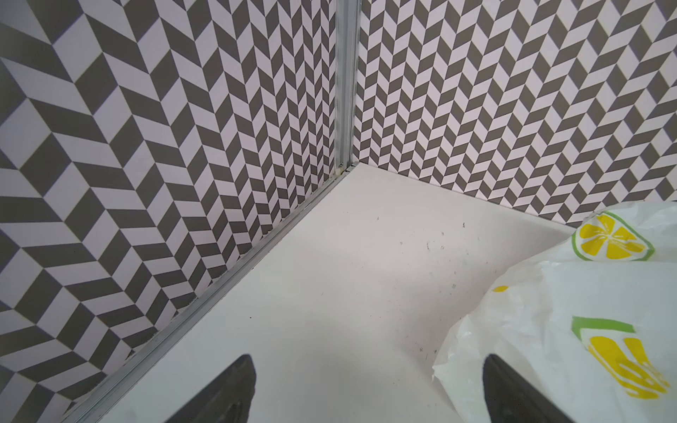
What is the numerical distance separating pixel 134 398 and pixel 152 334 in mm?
84

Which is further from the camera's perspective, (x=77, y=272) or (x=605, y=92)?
(x=605, y=92)

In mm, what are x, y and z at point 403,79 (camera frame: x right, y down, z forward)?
(89, -248, 436)

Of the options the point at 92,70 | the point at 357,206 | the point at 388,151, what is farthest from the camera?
the point at 388,151

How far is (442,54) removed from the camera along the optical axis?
0.397 meters

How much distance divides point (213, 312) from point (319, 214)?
0.631 feet

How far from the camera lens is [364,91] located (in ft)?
1.540

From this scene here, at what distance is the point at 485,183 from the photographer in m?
0.478

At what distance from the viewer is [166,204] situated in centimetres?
24.2

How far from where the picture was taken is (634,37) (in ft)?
1.013

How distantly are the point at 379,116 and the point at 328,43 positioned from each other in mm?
152

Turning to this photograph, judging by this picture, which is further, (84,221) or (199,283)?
(199,283)

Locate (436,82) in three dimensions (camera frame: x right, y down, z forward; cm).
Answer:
(14.5, -23.5, 42.0)

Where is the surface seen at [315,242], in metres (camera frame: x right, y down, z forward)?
(-0.056, 0.026, 0.340)

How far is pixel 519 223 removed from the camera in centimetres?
41.5

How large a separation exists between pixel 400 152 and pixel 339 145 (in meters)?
0.136

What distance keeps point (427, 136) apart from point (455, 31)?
158 mm

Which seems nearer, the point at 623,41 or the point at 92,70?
the point at 92,70

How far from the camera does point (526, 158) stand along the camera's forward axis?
1.409 ft

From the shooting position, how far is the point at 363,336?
0.803 ft

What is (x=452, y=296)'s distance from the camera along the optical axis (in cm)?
28.8

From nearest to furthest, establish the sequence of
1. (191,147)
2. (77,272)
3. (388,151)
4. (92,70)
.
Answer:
(92,70) → (77,272) → (191,147) → (388,151)

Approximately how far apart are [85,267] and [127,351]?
108 millimetres
